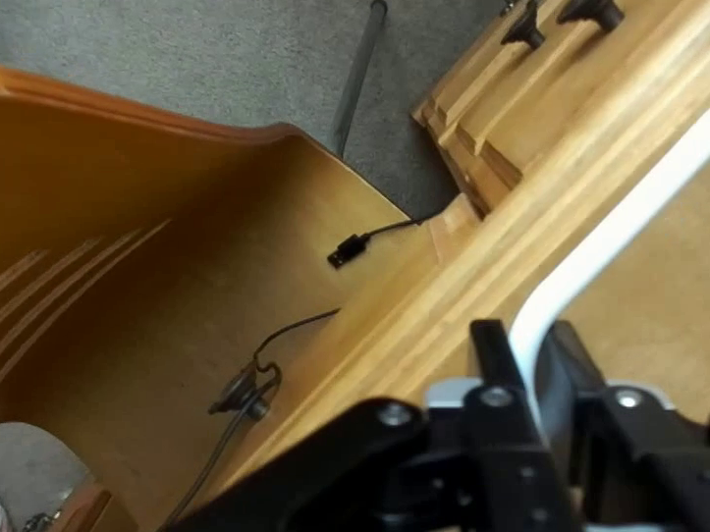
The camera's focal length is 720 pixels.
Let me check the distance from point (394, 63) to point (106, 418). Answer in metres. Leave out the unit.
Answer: 0.548
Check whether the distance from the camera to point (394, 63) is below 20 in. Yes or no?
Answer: No.
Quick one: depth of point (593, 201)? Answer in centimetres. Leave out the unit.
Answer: 20.1
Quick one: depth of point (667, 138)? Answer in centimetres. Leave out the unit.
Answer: 19.5
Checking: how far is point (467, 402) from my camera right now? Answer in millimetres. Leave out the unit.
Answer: 125
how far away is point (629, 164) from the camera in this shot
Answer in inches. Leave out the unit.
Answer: 7.8
